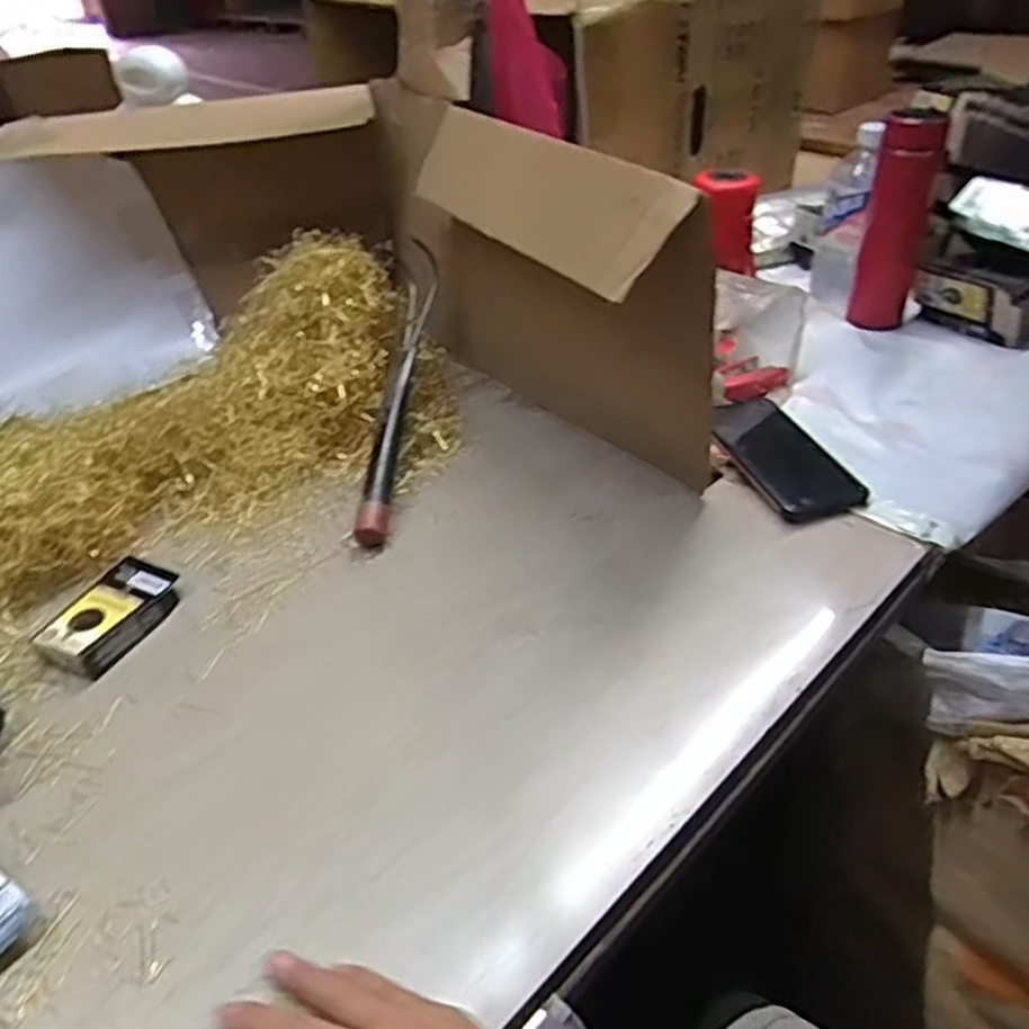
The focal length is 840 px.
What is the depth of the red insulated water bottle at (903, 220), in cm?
98.1
